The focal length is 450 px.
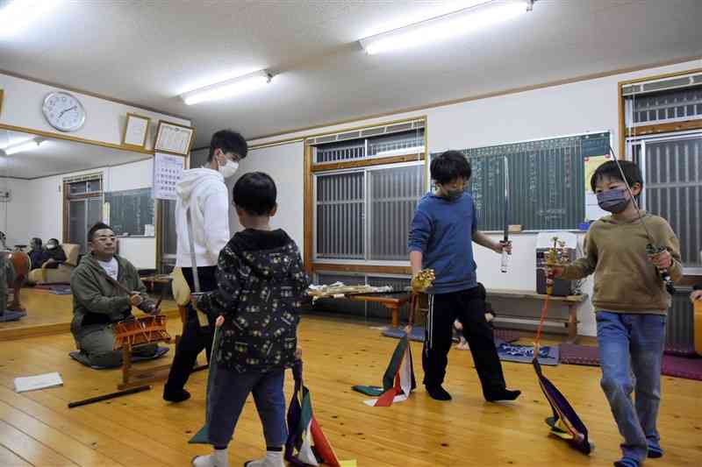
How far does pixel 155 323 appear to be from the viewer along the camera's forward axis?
9.70 ft

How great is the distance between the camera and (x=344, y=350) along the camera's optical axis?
12.8ft

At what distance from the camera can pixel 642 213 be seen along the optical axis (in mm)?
1837

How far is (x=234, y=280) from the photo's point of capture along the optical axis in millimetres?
1492

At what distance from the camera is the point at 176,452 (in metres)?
1.89

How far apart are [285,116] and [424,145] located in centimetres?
185

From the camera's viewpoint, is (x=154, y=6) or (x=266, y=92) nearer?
(x=154, y=6)

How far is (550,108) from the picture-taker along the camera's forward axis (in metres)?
4.51

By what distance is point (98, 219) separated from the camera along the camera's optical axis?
16.5 ft

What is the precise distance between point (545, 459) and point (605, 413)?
77 cm

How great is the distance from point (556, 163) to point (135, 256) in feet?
16.0

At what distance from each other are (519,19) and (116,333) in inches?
138

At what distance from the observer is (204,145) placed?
7297mm

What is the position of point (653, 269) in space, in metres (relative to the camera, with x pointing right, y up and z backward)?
(1.17, -0.14, -1.73)

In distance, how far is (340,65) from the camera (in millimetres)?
4133

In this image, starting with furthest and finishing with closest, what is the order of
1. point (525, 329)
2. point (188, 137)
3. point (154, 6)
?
1. point (188, 137)
2. point (525, 329)
3. point (154, 6)

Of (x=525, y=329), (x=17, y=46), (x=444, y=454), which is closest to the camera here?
(x=444, y=454)

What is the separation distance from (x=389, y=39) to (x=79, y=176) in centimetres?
365

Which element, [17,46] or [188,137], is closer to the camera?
[17,46]

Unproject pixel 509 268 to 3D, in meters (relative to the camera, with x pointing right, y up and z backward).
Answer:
(1.69, -0.38, -4.79)

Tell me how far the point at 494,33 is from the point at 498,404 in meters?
2.70

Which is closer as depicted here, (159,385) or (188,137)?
(159,385)

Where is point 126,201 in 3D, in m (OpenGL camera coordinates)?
(-2.66, 0.39, -5.32)
